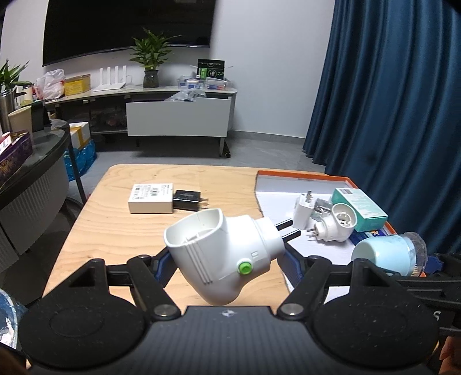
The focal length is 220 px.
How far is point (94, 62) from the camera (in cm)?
112.7
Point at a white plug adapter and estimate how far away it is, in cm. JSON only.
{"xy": [222, 254], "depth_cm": 11.0}
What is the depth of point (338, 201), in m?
0.36
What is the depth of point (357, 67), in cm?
97.4
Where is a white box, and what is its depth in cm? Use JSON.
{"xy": [151, 198], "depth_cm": 34.1}
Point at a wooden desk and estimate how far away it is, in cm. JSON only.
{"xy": [115, 225], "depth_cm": 31.2}
